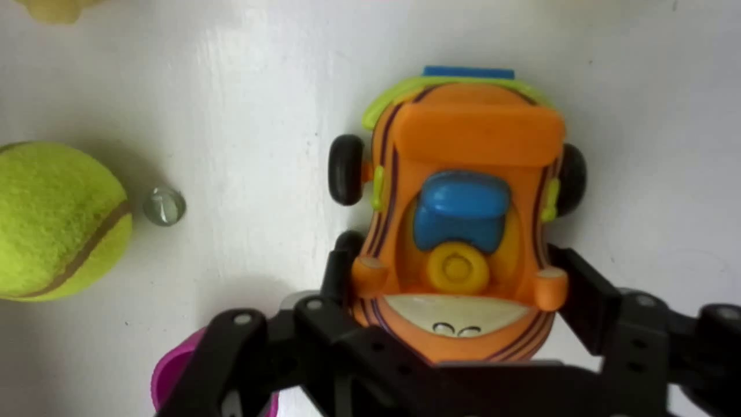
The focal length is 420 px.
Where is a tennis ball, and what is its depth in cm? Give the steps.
Pixel: (65, 212)
Edges: (65, 146), (65, 295)
Apparent size = 295 - 146 = 149 px
True size ≈ 5.9 cm
Distance = focal length × true size / apparent size = 420 × 5.9 / 149 = 16.6 cm
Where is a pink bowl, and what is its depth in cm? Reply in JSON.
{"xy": [173, 362], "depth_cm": 19.0}
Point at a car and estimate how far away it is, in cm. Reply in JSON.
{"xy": [474, 169], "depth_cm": 12.9}
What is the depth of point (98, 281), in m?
0.219
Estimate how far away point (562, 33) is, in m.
0.164
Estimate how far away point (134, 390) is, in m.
0.240
